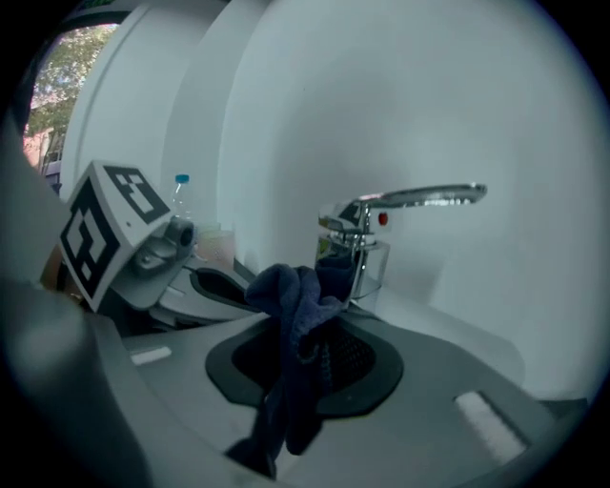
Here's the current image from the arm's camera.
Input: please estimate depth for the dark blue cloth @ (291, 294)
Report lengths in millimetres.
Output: Approximately 80 millimetres.
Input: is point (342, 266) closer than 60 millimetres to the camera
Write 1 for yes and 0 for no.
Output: 0
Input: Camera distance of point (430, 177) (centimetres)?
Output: 10.6 centimetres or so.
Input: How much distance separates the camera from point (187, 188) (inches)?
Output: Somewhere near 10.3 inches.
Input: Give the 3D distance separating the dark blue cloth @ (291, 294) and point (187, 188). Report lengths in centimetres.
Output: About 35.4 centimetres apart.
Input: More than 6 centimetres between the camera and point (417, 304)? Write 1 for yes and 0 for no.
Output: 1
